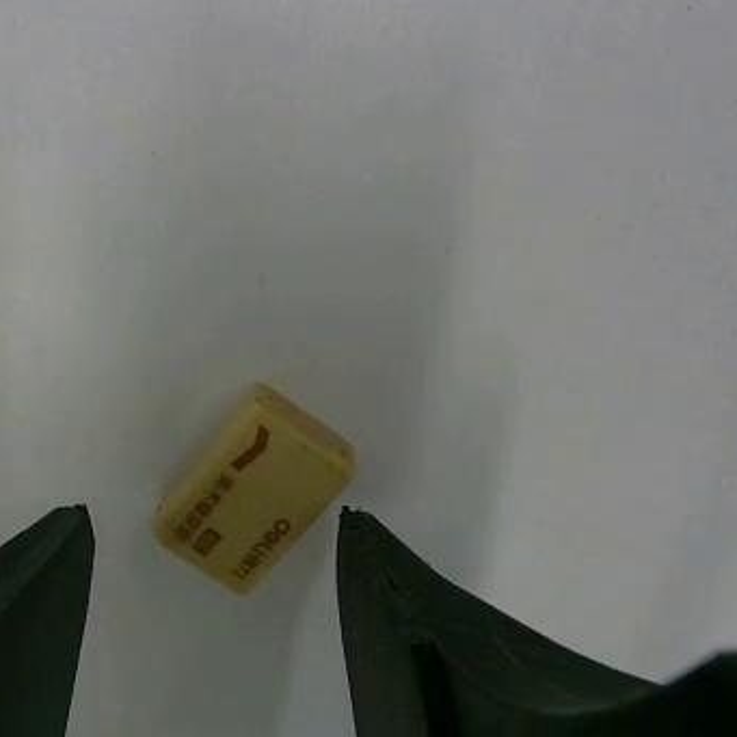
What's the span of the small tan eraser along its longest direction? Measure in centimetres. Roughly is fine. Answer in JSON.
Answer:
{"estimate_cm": 3}
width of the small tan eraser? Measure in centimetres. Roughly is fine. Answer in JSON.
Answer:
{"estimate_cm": 2}
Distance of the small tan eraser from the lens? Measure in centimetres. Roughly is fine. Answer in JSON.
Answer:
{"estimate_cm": 15}
